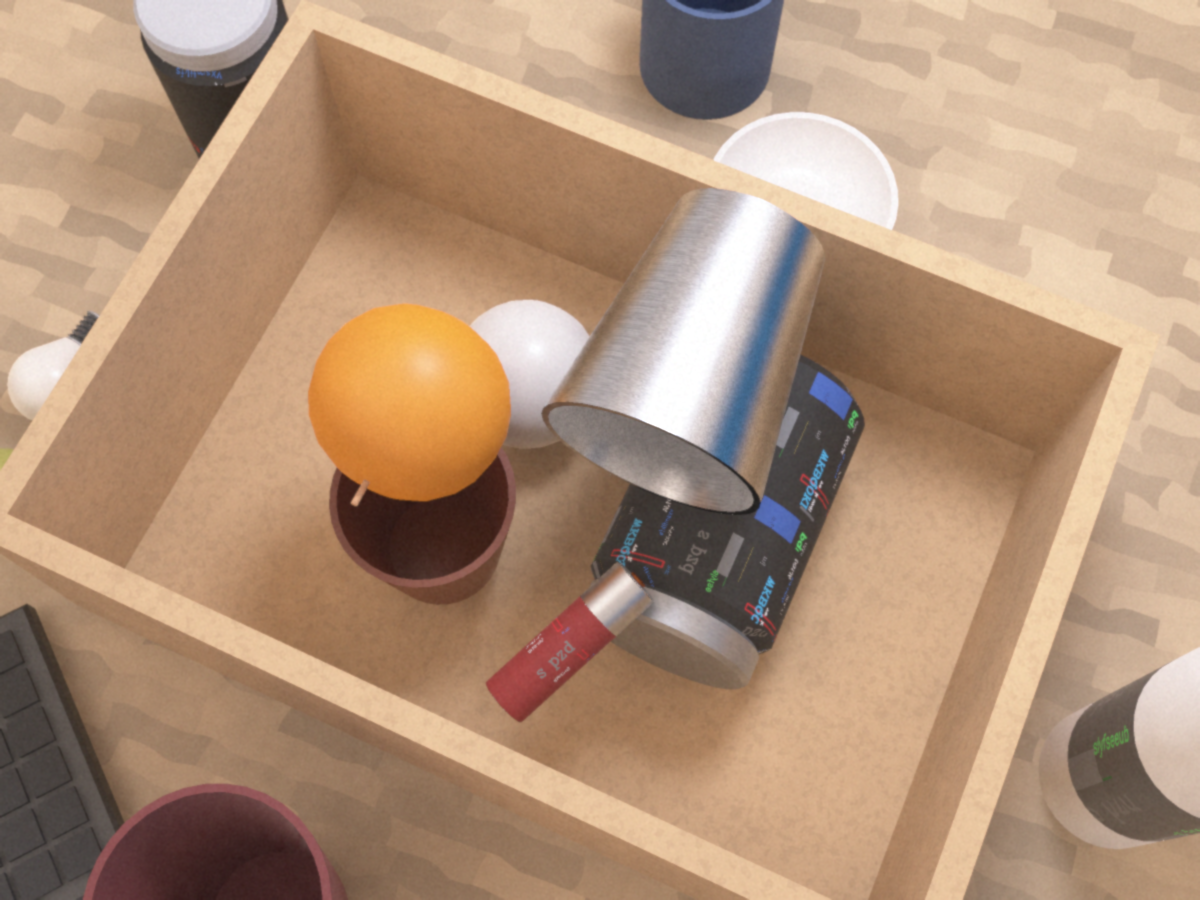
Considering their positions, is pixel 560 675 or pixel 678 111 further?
pixel 678 111

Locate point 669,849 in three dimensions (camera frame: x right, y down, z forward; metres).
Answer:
(0.024, 0.137, 0.477)

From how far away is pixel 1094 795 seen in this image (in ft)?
1.786

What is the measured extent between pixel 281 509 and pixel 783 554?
23.5 cm

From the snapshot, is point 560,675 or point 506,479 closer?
point 560,675

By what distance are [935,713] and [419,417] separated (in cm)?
26.9

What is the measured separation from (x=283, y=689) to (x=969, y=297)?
1.020 feet

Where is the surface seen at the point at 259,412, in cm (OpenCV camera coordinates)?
(-16.1, -1.8, 65.8)

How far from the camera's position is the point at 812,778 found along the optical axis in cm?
59.9

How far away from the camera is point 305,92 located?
0.609 meters

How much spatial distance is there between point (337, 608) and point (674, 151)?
25.0 cm

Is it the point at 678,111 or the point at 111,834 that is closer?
the point at 111,834

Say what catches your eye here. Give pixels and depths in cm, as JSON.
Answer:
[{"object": "battery", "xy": [569, 642], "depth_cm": 52.9}]

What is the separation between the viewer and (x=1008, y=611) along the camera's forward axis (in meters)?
0.544

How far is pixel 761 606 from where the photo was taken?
1.820ft

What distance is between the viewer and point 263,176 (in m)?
0.604

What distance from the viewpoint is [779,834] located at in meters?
0.591

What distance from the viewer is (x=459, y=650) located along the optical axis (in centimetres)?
61.9
